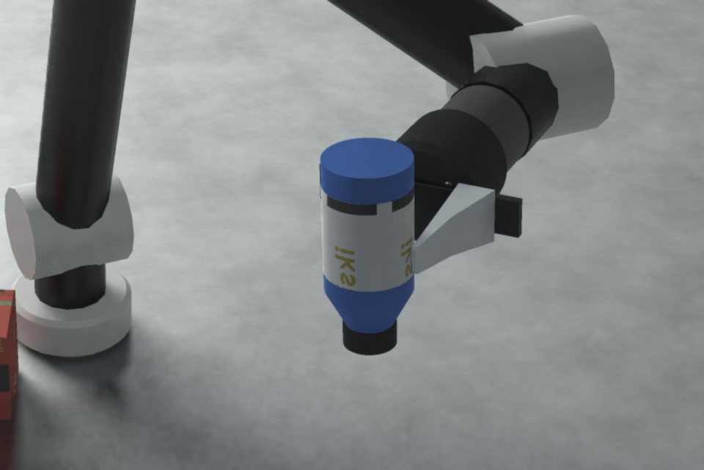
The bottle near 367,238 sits 1.04 meters from the camera.
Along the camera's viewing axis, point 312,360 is 1.60 meters out.
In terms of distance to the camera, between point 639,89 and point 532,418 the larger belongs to point 639,89.
